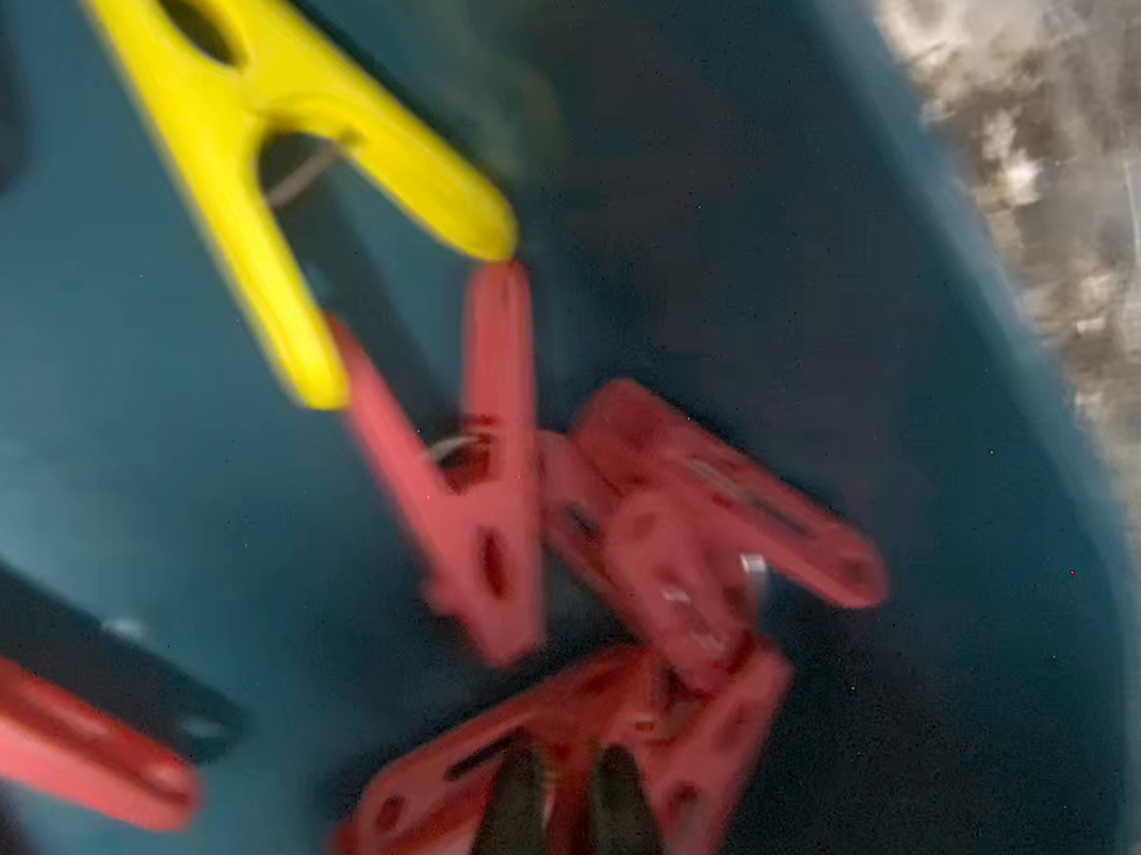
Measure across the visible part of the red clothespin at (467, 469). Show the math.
Real span ≈ 2.3 cm
Opposite edges: (378, 482), (537, 459)
Apparent span = √((537 - 378)² + (482 - 459)²) = 161 px
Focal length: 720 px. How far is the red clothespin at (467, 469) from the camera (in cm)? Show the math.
Distance from the camera = focal length · real span / apparent span = 720 · 2.3 / 161 = 10.3 cm
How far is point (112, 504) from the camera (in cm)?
9.0
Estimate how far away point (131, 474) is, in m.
0.09
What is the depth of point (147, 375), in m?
0.09
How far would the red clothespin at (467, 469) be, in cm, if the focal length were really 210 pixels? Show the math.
Distance from the camera = focal length · real span / apparent span = 210 · 2.3 / 161 = 3.0 cm
